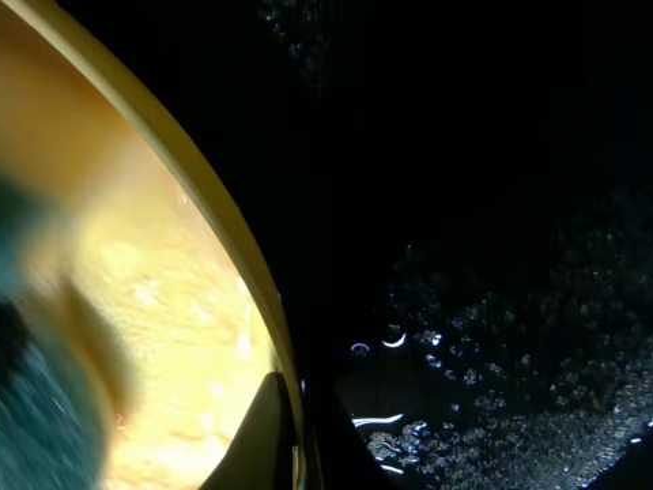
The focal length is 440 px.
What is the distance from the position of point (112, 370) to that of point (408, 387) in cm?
7.9

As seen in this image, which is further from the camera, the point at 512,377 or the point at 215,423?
the point at 215,423

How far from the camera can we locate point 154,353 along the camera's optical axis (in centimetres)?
11.1

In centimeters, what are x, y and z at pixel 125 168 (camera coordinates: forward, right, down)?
(8.7, -4.1, -1.6)

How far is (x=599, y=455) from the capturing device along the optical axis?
0.10 metres

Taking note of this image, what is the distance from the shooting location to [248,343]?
10.3cm

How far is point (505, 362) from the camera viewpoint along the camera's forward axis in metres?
0.10

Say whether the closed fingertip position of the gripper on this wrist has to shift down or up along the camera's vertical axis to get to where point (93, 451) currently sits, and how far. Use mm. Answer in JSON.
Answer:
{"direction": "down", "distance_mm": 30}

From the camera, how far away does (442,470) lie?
0.12 m

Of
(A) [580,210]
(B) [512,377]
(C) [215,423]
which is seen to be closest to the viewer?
(A) [580,210]

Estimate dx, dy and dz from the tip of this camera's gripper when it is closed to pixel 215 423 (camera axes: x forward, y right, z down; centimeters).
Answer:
(2.3, -2.1, 1.4)

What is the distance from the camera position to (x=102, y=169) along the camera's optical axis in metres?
0.09

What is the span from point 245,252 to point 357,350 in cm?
3.4

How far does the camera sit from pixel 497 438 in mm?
107

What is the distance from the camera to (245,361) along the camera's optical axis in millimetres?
105

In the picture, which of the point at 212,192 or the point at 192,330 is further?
the point at 192,330

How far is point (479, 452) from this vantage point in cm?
11.0

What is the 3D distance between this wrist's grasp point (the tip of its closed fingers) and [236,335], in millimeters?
20

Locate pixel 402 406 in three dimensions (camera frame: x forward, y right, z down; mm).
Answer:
(106, 18, 38)

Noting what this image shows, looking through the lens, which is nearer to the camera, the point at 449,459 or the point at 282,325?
the point at 282,325

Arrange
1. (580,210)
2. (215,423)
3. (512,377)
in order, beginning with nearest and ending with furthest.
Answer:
(580,210) < (512,377) < (215,423)

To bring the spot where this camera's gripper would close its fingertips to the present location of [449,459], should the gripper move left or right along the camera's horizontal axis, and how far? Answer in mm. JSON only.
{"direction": "right", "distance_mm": 40}

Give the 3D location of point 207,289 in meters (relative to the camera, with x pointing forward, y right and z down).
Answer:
(0.098, -0.027, 0.010)

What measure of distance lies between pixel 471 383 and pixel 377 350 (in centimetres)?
2.2

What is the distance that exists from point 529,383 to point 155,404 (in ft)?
0.31

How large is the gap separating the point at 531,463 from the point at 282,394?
0.07m
